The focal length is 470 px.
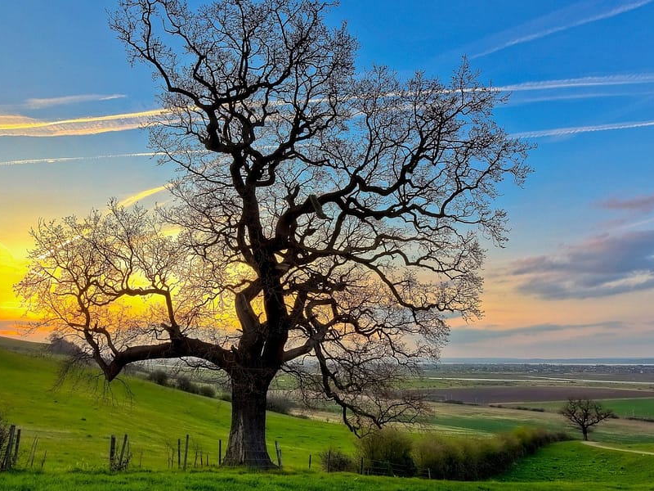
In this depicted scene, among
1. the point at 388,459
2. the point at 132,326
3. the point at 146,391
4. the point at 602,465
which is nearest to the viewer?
the point at 132,326

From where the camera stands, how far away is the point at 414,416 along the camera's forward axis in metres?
14.9

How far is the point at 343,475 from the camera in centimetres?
1715

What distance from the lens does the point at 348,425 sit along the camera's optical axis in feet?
54.2

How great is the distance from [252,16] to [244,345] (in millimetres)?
10718

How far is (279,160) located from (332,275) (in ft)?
14.5

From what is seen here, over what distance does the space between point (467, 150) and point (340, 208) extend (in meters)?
4.77

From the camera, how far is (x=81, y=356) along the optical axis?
15.1 m

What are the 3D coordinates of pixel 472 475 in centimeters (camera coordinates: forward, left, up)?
(3670, -1153, -1809)

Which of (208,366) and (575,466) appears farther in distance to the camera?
(575,466)

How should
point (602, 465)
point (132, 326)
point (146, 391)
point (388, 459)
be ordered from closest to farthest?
point (132, 326) < point (388, 459) < point (602, 465) < point (146, 391)

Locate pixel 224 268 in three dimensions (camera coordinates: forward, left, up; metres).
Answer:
(16.23, 3.55, -0.77)

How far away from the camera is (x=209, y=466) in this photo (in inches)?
647

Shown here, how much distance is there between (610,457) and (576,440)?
60.5ft

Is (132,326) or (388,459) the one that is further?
(388,459)

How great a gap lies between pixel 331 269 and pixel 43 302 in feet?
30.5

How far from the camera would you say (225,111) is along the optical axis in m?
16.0

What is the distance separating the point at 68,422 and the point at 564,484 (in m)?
34.1

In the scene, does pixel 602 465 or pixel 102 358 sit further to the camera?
pixel 602 465

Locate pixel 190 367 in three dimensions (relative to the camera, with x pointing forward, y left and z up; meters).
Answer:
(15.71, 4.55, -4.06)

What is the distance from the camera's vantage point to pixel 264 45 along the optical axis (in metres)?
14.9

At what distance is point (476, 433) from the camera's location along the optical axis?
218 feet

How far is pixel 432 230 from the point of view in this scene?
16909mm
